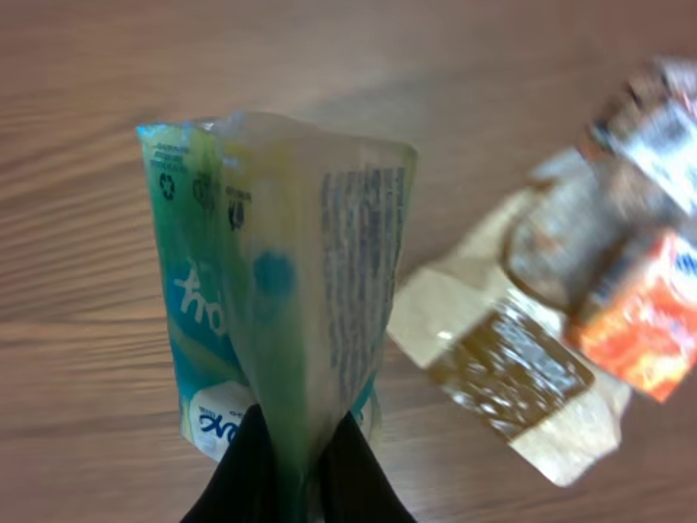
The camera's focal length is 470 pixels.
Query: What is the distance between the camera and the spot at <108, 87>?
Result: 10.7 in
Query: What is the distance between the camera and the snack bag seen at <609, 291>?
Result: 10.1 in
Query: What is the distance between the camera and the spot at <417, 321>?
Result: 11.6 in
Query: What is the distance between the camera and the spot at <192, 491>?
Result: 12.4 in
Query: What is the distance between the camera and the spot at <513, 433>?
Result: 11.5 in
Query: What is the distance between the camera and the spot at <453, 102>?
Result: 11.1 in
